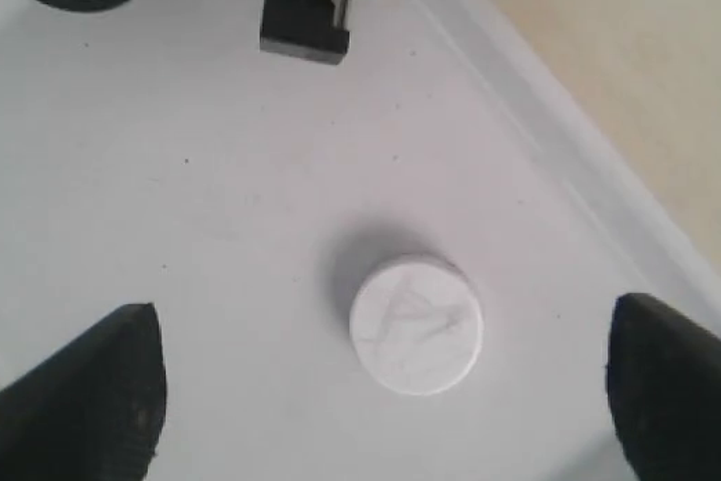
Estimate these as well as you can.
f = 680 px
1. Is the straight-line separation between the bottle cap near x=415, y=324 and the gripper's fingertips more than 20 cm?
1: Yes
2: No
2: No
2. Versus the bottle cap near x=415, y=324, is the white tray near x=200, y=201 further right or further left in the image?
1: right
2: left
2: left
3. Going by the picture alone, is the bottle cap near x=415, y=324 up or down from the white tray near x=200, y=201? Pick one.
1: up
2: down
2: down
